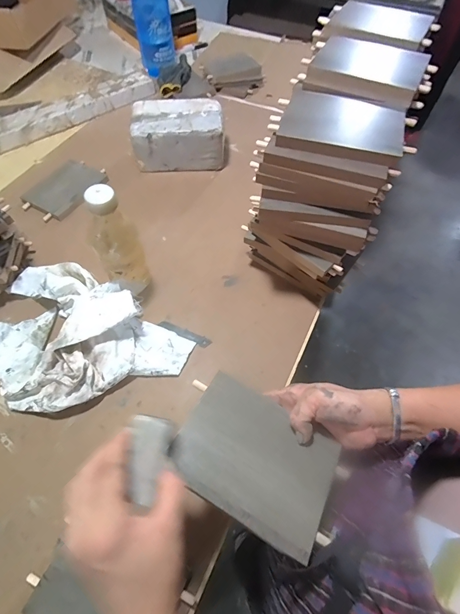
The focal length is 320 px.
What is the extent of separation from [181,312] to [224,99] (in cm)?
71.9

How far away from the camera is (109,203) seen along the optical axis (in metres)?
0.422

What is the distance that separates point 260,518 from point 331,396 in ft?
0.420

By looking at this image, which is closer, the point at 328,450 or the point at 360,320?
the point at 328,450

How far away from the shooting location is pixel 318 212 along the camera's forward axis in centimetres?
44.3

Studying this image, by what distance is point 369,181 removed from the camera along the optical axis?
387 millimetres

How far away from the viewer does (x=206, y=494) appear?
286 mm

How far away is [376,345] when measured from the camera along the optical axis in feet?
4.851

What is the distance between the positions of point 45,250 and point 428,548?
2.325ft

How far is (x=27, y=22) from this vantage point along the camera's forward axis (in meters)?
0.892

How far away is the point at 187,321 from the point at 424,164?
220.8 cm

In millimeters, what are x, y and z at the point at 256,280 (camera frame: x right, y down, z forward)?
(49, -49, 606)

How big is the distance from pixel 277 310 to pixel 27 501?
46.1 centimetres

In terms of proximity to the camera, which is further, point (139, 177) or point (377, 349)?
point (377, 349)

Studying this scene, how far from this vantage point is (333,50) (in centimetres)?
48.5

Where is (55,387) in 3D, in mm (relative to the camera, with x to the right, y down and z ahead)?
(-254, 117, 462)

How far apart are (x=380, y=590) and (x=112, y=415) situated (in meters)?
0.390

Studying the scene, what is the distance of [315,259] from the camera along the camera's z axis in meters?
0.494

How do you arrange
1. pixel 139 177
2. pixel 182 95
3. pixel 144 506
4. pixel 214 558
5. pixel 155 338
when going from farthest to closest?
pixel 182 95 → pixel 139 177 → pixel 155 338 → pixel 214 558 → pixel 144 506

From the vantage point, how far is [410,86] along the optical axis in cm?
43.1

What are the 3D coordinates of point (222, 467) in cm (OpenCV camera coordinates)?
(-0.7, 15.2, 30.3)

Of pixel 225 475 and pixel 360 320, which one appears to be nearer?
pixel 225 475

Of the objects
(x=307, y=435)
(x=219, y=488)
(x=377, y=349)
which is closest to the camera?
(x=219, y=488)
